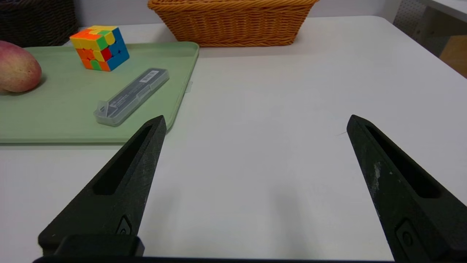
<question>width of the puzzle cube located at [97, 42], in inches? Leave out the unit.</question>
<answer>3.0</answer>
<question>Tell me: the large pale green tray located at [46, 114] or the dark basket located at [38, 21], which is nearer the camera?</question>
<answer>large pale green tray</answer>
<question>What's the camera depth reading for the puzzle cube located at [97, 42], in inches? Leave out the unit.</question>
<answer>14.4</answer>
